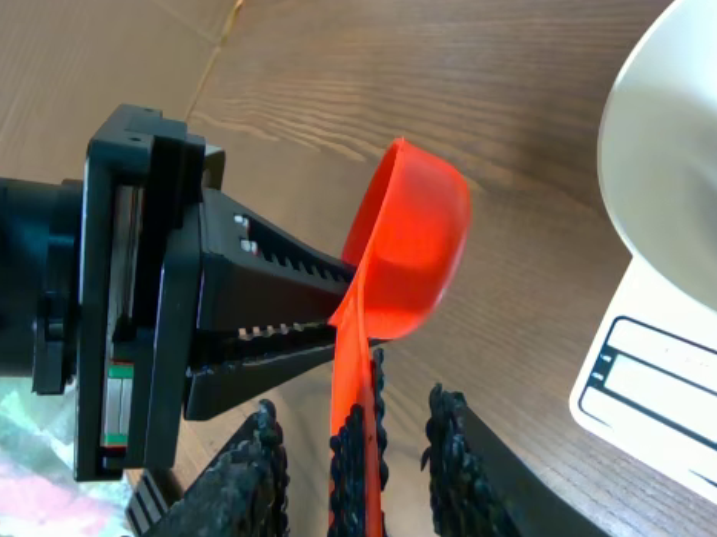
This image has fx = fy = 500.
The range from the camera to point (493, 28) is forty-one centimetres.
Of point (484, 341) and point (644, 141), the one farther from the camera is point (484, 341).
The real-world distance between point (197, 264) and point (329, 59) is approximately fifty centimetres.
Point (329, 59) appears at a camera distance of fifty-six centimetres.
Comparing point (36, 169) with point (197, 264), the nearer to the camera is point (197, 264).
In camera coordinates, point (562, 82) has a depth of thirty-five centimetres.
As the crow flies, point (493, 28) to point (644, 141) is twenty-four centimetres.
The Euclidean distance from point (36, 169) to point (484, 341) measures sixty-nine centimetres.
